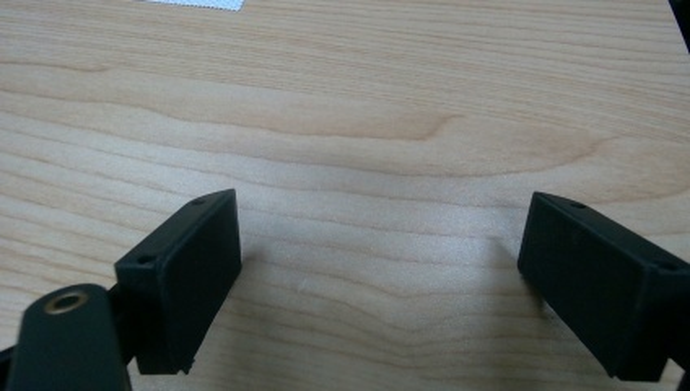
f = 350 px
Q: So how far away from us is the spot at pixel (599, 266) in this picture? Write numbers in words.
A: Eight centimetres.
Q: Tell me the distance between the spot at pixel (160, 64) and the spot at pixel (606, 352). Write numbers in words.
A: Twenty centimetres.
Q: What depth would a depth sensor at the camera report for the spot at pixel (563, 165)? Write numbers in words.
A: Fifteen centimetres.
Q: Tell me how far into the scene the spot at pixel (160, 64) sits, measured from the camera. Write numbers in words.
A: Seventeen centimetres.
